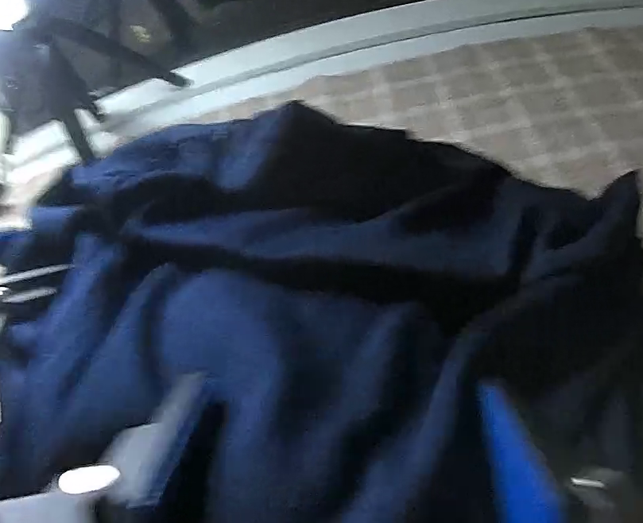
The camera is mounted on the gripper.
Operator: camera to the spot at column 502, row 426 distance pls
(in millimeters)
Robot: 90 mm
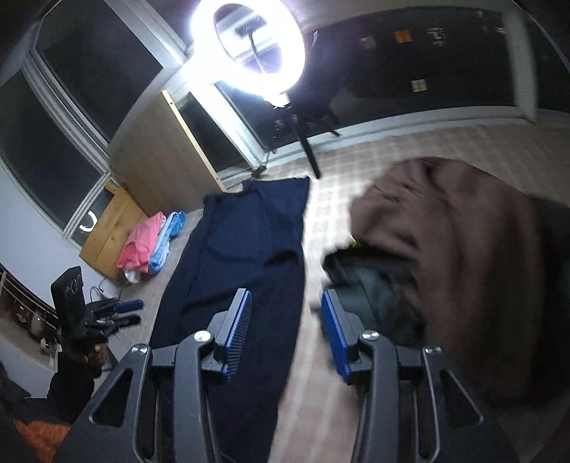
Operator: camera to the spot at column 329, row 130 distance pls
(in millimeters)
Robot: 563 mm
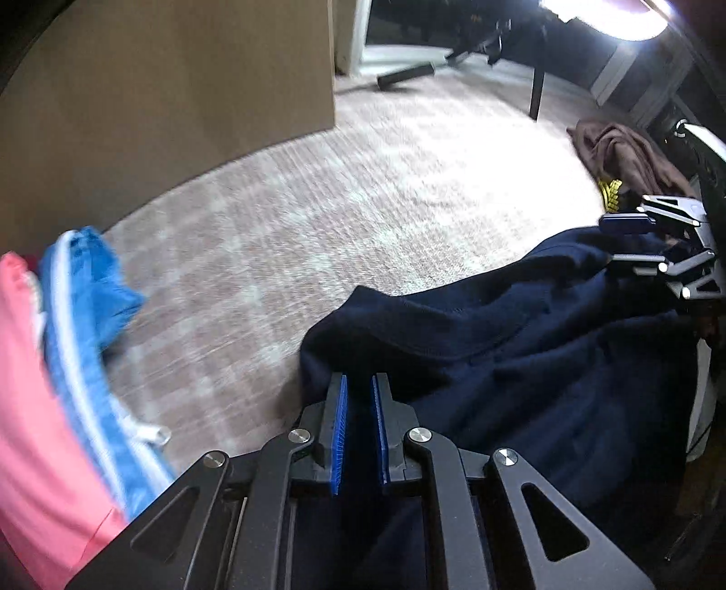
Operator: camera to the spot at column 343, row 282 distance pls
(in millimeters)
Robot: 167 mm
